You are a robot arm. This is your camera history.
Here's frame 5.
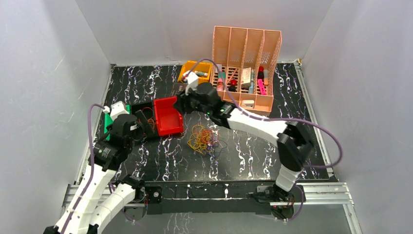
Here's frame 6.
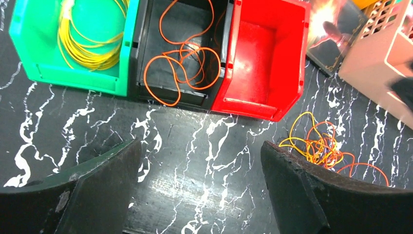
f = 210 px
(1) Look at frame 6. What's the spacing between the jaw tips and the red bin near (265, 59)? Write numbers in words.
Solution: two hundred eighty-five millimetres
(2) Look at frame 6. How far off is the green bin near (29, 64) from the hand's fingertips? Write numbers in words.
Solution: two hundred forty-two millimetres
